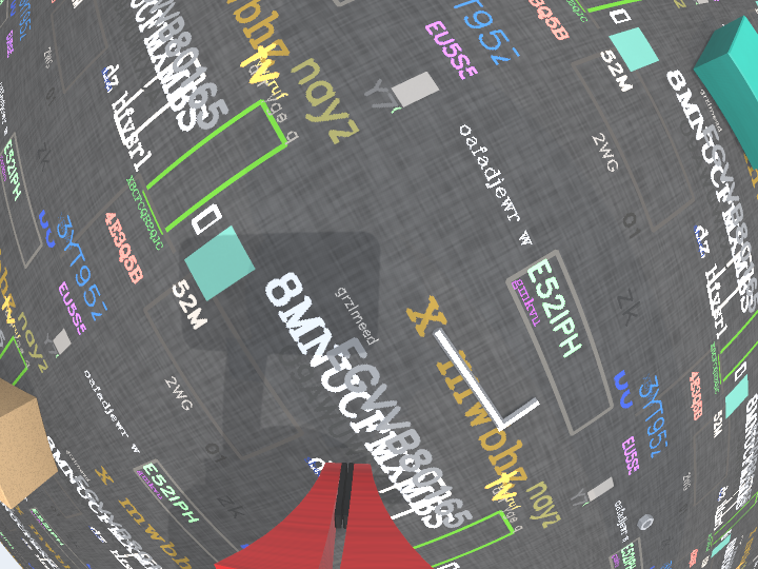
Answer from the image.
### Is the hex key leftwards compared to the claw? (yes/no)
No

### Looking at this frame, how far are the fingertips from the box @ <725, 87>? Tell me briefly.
The fingertips are 26 cm from the box @ <725, 87>.

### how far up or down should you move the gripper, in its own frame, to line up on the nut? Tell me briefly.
Roughly 8 cm down.

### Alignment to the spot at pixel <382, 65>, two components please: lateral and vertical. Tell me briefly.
Shift 1 cm to the right and 16 cm up.

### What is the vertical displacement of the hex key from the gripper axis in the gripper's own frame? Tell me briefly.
Jog 3 cm up.

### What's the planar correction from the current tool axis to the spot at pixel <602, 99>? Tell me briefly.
Translate 11 cm to the right and 15 cm up.

